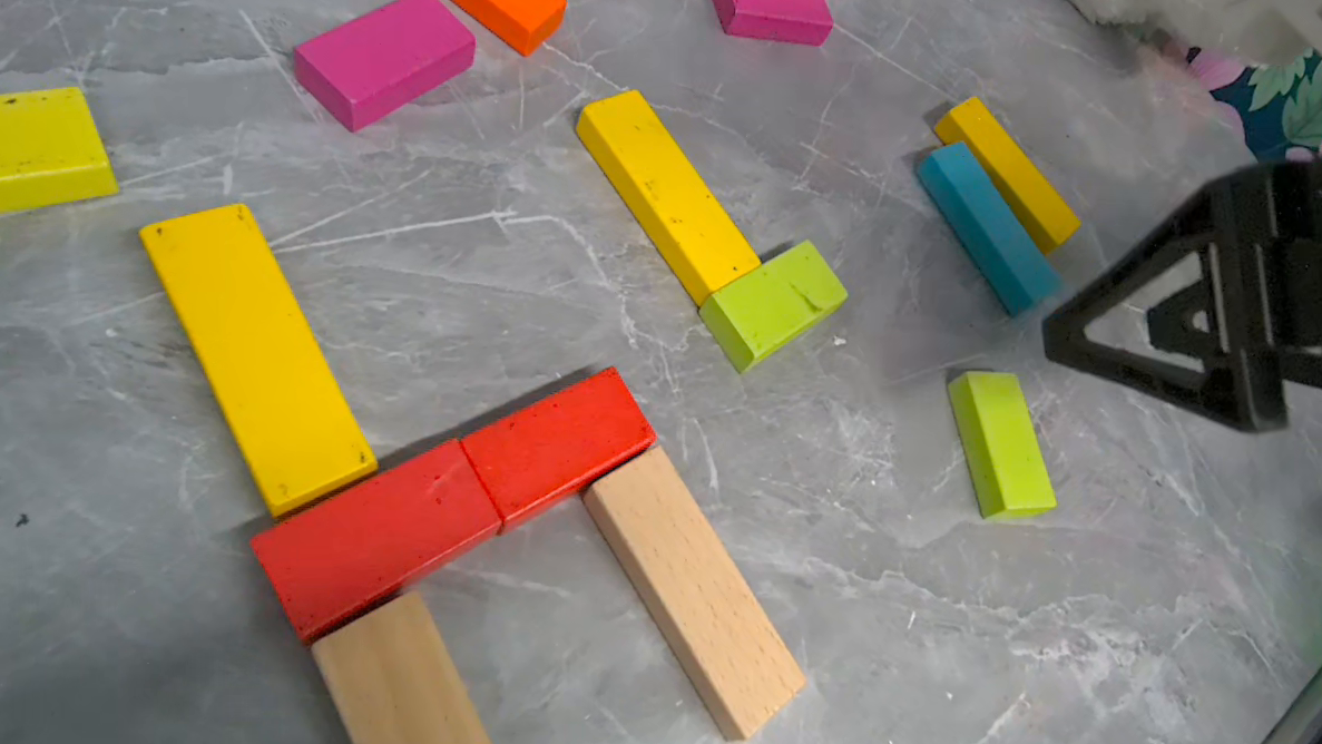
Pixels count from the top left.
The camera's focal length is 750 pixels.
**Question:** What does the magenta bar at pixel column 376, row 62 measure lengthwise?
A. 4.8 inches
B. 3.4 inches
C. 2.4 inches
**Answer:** C.

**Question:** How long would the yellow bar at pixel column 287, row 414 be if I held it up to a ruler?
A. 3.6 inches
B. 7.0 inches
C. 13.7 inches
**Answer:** A.

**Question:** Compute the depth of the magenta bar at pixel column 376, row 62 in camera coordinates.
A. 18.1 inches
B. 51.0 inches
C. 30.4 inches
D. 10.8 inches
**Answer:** D.

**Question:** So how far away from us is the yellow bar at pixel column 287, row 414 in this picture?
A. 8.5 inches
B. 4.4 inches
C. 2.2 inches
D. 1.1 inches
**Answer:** A.

